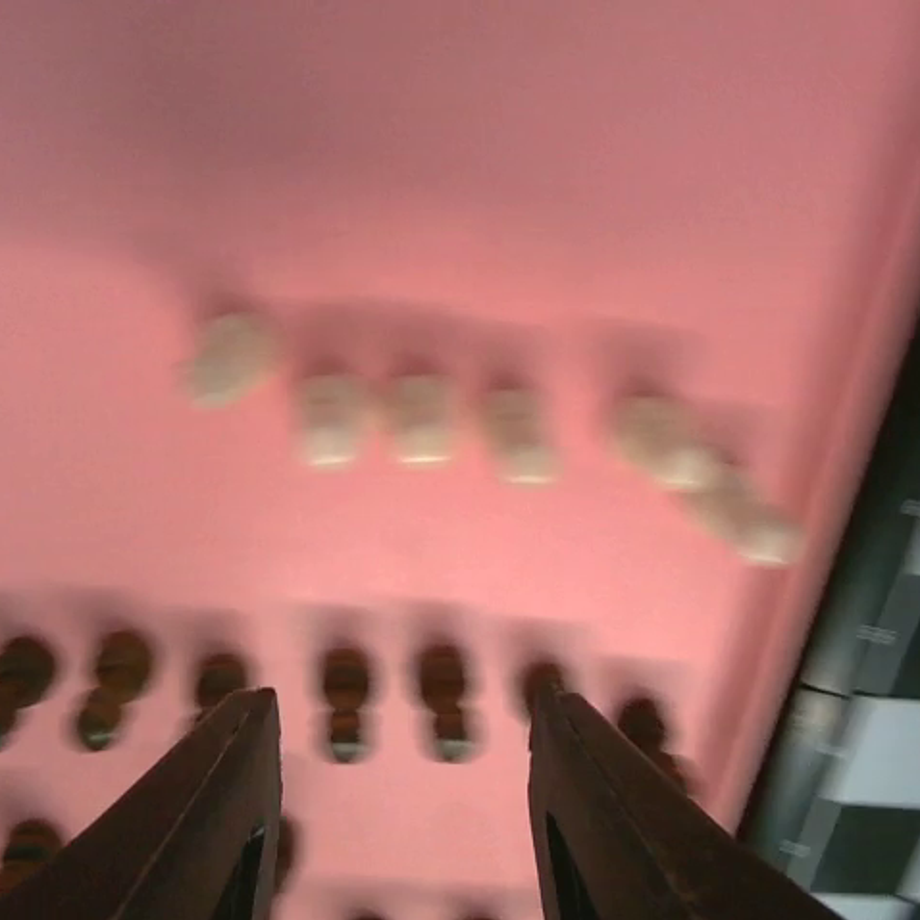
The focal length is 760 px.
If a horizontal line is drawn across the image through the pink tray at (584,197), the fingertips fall below it.
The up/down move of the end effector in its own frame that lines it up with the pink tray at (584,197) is 6 cm up.
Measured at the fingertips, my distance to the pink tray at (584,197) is 11 cm.
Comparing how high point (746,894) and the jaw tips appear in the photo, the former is lower.
